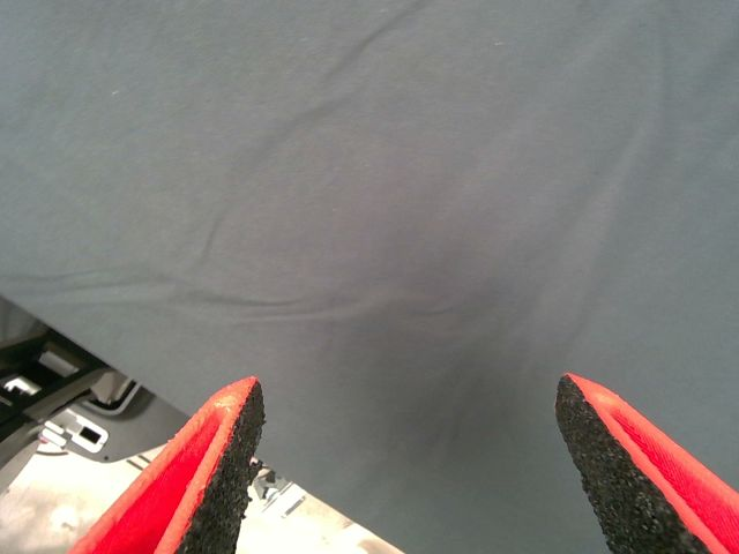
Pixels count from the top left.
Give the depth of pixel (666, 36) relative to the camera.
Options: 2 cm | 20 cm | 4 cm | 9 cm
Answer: 20 cm
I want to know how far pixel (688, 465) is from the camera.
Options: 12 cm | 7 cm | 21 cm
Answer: 7 cm
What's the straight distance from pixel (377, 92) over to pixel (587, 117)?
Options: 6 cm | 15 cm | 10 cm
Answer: 10 cm
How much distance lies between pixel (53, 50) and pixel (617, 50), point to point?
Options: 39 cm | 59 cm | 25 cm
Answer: 25 cm
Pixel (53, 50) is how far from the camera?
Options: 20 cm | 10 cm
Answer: 20 cm
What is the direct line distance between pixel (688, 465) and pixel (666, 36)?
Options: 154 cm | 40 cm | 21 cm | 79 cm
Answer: 21 cm
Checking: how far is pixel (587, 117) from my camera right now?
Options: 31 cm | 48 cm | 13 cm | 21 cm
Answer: 21 cm
